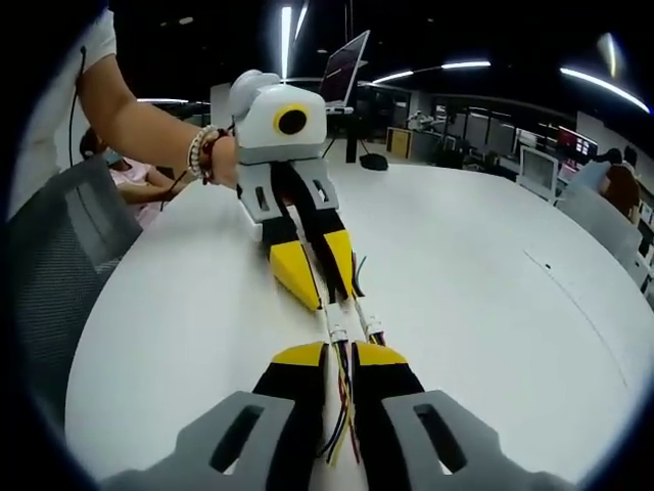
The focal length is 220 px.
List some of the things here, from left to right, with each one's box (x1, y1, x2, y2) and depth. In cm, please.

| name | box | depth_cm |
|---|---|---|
| beaded bracelet | [189, 125, 231, 184] | 18.3 |
| monitor | [319, 31, 370, 106] | 48.2 |
| black computer mouse | [360, 153, 388, 171] | 51.1 |

